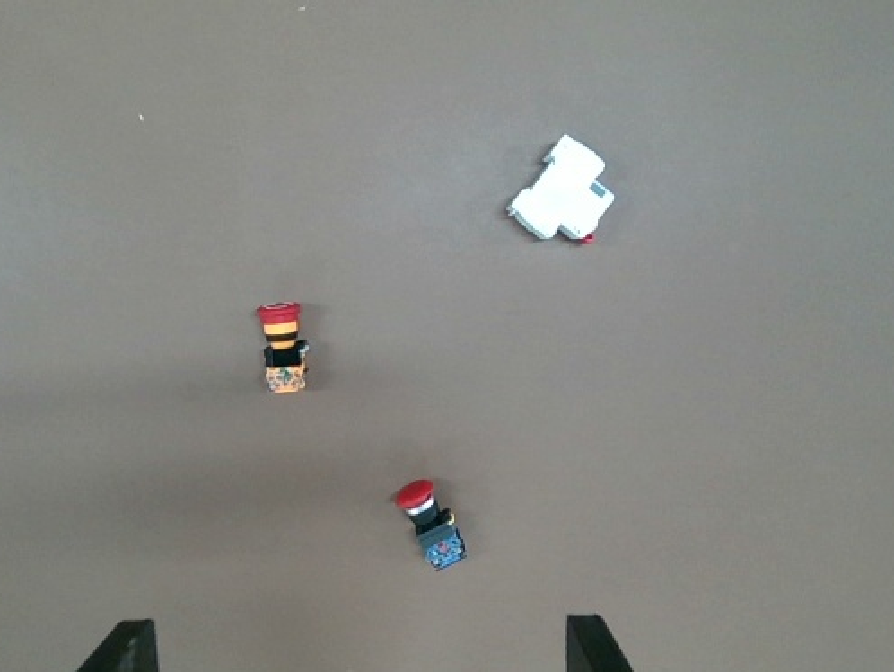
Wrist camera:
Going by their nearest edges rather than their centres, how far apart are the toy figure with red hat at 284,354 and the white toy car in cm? 19.6
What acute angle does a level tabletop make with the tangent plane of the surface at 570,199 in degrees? 1
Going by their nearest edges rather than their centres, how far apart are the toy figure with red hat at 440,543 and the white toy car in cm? 23.7
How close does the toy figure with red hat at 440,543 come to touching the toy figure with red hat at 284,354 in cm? 13.2
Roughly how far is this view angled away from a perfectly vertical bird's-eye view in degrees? 7
